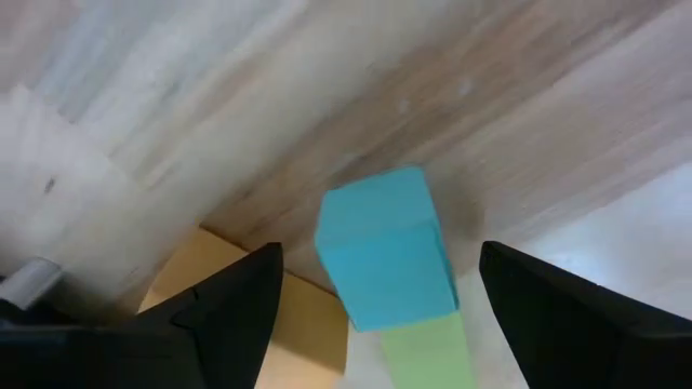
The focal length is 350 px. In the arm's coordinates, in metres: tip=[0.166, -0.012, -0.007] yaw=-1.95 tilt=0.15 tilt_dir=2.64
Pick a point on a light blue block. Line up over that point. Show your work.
Light blue block: pixel (378, 238)
Spot straight below the gripper: (381, 259)
Offset right in the image ≈ -0.002 m
Offset up in the image ≈ 0.022 m
Image right, in the arm's axes = (cos(yaw), sin(yaw)) = (cos(-1.95), sin(-1.95)) = (-0.370, -0.929)
Image up, in the arm's axes = (-sin(yaw), cos(yaw)) = (0.929, -0.370)
Move = offset right · image right + offset up · image up = -0.002 · (-0.370, -0.929) + 0.022 · (0.929, -0.370) = (0.021, -0.006) m
Target = tip + move = (0.166, -0.012) + (0.021, -0.006) = (0.187, -0.018) m
Length of the move = √(0.021² + (-0.006)²) = 0.022 m
Already lined up (within 0.02 m)? 0.022 ≥ 0.02, so no
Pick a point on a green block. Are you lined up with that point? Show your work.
Green block: pixel (426, 349)
Spot straight below the gripper: (381, 259)
Offset right in the image ≈ 0.020 m
Offset up in the image ≈ -0.051 m
Image right, in the arm's axes = (cos(yaw), sin(yaw)) = (cos(-1.95), sin(-1.95)) = (-0.370, -0.929)
Image up, in the arm's axes = (-sin(yaw), cos(yaw)) = (0.929, -0.370)
Move = offset right · image right + offset up · image up = 0.020 · (-0.370, -0.929) + (-0.051) · (0.929, -0.370) = (-0.055, 0.000) m
Target = tip + move = (0.166, -0.012) + (-0.055, 0.000) = (0.111, -0.012) m
Length of the move = √((-0.055)² + 0.000²) = 0.055 m
Lined up (within 0.02 m)? 0.055 ≥ 0.02, so no
